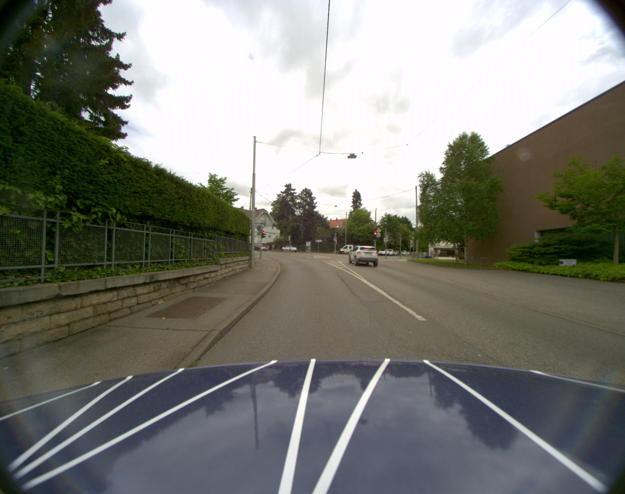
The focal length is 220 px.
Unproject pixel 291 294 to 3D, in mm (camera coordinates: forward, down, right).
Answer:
(7647, 1576, -781)

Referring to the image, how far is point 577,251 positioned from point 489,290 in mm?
7213

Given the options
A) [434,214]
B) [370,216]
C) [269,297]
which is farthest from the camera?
[370,216]

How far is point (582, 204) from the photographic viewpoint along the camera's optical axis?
10632mm

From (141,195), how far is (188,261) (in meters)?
2.55

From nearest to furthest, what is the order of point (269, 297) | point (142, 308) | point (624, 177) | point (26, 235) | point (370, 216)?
point (26, 235)
point (142, 308)
point (269, 297)
point (624, 177)
point (370, 216)

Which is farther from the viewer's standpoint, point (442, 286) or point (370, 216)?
point (370, 216)

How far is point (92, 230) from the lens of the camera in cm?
365

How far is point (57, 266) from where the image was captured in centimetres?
328

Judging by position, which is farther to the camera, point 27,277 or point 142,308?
point 142,308

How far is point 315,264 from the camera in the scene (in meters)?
20.1

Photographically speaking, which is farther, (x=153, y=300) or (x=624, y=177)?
(x=624, y=177)

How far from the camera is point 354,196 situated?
249ft

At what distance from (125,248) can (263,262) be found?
15.8 m

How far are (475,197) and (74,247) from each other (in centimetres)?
2095

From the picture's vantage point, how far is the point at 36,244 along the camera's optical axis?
2.95m

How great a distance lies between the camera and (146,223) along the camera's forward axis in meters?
4.89

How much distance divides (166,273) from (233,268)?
4835 millimetres

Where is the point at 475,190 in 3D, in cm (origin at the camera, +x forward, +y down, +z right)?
(1625, -435, 1200)

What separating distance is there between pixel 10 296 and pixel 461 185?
21.1 metres

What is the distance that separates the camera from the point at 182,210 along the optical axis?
19.3ft

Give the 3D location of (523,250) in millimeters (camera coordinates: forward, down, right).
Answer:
(14396, 99, 13758)

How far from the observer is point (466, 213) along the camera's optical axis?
19.0 metres
